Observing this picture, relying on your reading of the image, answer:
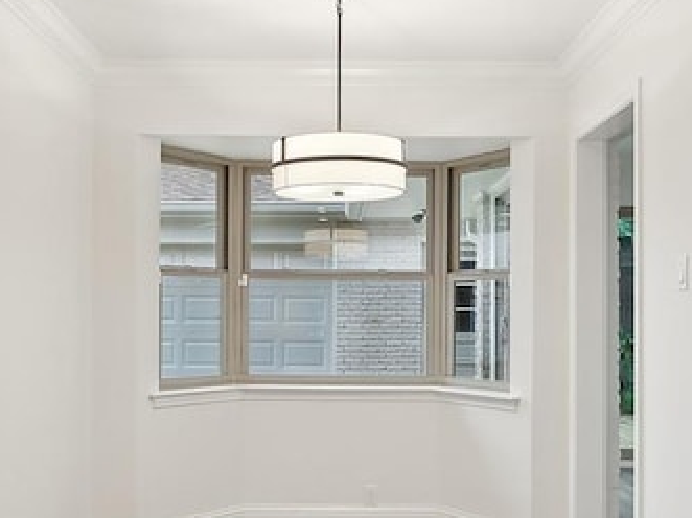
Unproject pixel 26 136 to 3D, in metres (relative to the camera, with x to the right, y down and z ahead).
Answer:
(-1.40, -0.53, 3.49)

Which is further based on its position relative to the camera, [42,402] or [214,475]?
[214,475]

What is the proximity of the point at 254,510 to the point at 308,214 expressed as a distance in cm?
193

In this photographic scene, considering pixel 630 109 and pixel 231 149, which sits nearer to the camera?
pixel 630 109

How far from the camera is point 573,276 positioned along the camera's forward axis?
426 centimetres

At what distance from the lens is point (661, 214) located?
3141 mm

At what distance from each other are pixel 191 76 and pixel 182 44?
1.11ft

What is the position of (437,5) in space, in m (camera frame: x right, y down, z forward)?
(0.41, -1.12, 3.58)

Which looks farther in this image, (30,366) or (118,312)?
(118,312)

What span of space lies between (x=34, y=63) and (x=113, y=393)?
1.77 metres

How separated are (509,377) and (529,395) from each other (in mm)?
272

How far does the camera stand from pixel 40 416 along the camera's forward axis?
360cm

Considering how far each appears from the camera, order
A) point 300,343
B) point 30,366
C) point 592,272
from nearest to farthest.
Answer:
point 30,366 → point 592,272 → point 300,343

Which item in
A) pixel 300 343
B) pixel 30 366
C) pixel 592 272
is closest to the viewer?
pixel 30 366

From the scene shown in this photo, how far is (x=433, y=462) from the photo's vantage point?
4846 millimetres

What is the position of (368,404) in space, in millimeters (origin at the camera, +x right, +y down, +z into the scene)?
(144, 916, 4901)

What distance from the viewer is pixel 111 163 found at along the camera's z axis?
440 cm

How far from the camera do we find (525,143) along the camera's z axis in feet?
14.8

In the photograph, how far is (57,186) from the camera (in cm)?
387

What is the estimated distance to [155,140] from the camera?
4.53 m

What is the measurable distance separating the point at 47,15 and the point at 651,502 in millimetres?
3347

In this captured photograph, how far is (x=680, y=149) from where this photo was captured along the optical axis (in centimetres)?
297

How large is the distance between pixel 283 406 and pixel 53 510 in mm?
1587
